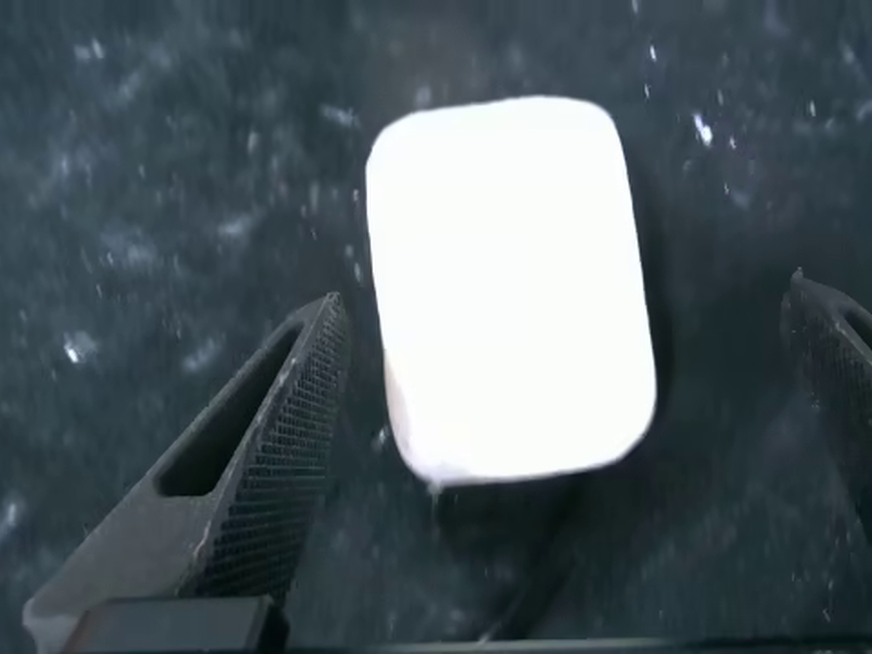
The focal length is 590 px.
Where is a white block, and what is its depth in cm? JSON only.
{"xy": [507, 291], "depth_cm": 13.3}
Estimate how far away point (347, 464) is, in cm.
14.6
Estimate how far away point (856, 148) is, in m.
0.163
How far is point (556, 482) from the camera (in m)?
0.147
